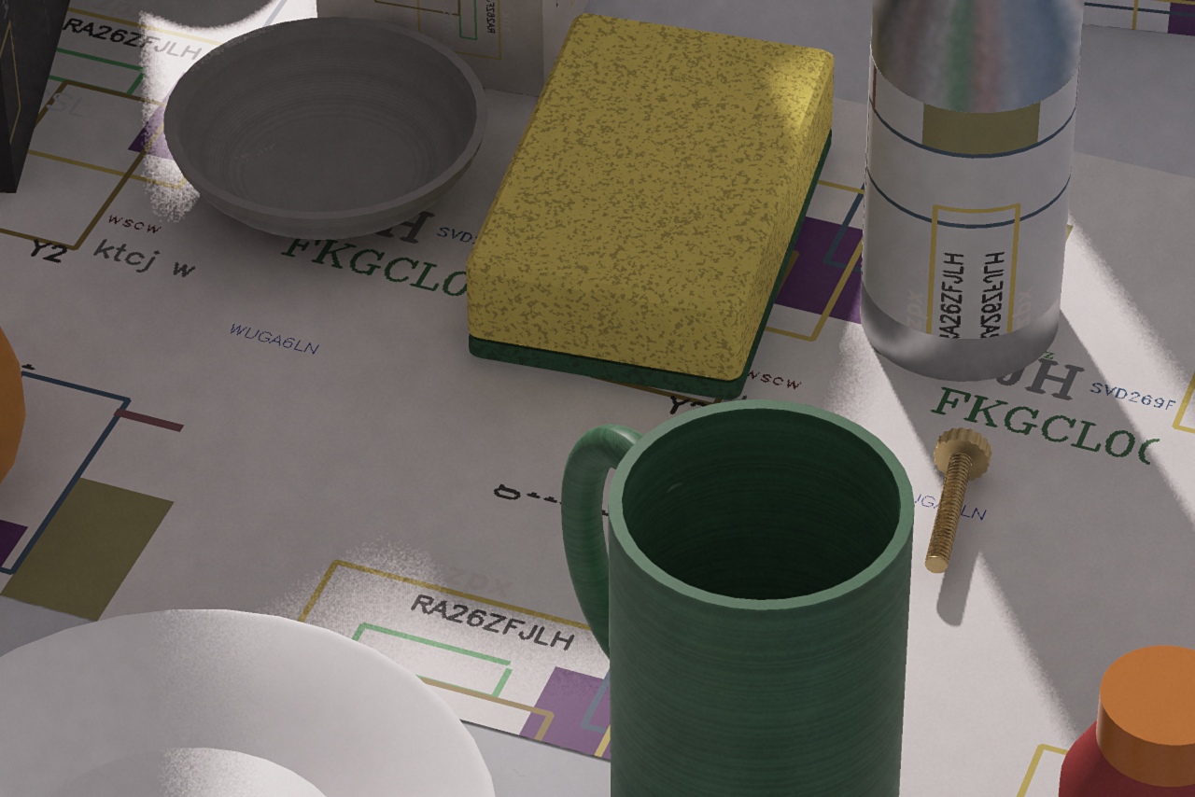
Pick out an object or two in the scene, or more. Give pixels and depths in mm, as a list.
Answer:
- bolt [958, 468]: 1153 mm
- mug [740, 660]: 984 mm

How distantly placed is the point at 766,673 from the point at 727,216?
0.233 metres

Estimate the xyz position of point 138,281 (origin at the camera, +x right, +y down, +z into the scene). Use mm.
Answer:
(-124, -32, 1225)

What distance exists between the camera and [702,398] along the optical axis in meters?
1.188

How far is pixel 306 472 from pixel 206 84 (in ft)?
0.470

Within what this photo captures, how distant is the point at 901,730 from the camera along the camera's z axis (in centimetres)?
103.5

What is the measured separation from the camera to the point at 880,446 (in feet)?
3.316

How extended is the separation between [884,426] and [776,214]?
0.211 feet

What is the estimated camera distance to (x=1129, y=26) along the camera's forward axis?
1.303 m

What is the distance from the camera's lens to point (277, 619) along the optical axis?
1.103 m

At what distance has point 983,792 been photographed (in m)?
1.083

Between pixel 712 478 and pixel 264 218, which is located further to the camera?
pixel 264 218

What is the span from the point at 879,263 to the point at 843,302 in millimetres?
36

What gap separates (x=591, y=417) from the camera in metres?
1.183

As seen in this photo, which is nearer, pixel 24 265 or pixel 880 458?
pixel 880 458

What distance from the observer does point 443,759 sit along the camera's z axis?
107.1 centimetres

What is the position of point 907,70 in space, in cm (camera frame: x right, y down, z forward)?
(7.7, -8.2, 113.2)

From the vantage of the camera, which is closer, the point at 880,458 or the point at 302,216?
the point at 880,458
